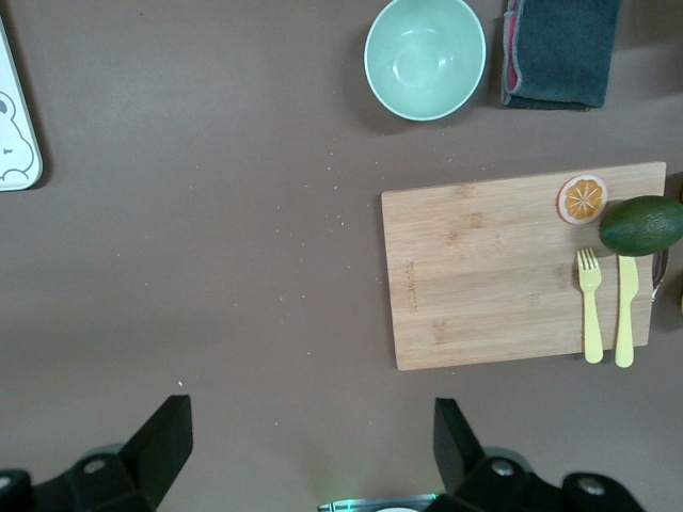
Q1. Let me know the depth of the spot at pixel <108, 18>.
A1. 44.7 centimetres.

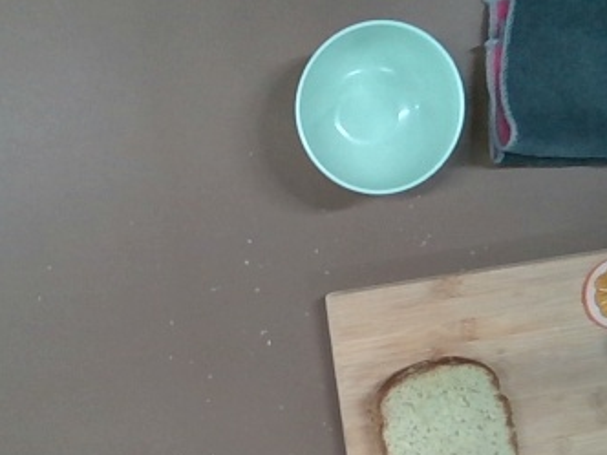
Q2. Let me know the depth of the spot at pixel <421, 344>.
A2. 56.9 centimetres.

